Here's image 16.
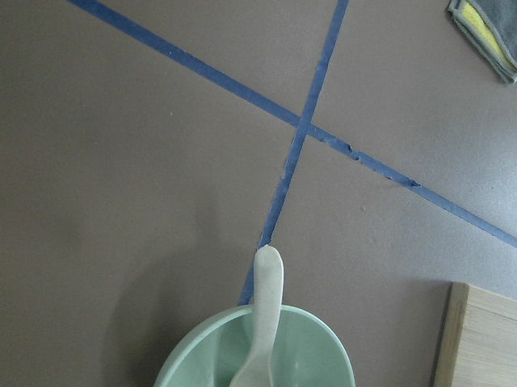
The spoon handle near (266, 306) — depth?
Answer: Looking through the camera, the spoon handle near (266, 306) is about 224 mm away.
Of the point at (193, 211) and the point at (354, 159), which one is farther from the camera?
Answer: Ranking the point at (354, 159) and the point at (193, 211) by depth, the farther comes out as the point at (354, 159).
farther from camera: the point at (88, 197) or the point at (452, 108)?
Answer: Between the point at (452, 108) and the point at (88, 197), the one that lies farther from the camera is the point at (452, 108).
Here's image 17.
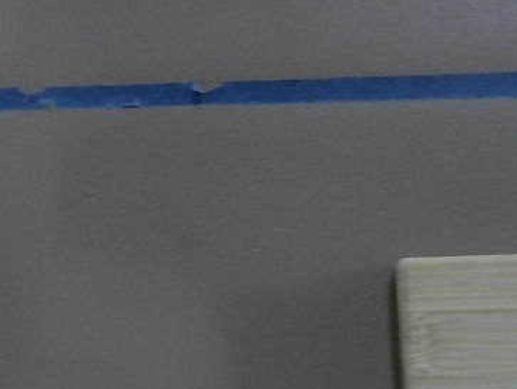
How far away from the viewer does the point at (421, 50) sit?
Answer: The range from the camera to the point at (421, 50) is 264 mm.
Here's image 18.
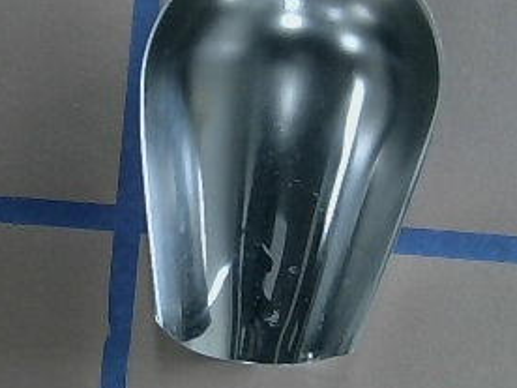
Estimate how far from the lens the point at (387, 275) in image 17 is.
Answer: Looking through the camera, the point at (387, 275) in image 17 is about 260 mm away.
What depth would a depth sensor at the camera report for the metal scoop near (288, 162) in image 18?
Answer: The metal scoop near (288, 162) in image 18 sits 296 mm from the camera.
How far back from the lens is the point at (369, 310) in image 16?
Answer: Along the camera's viewing axis, the point at (369, 310) in image 16 is 329 mm out.
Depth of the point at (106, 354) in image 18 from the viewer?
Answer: Along the camera's viewing axis, the point at (106, 354) in image 18 is 319 mm out.
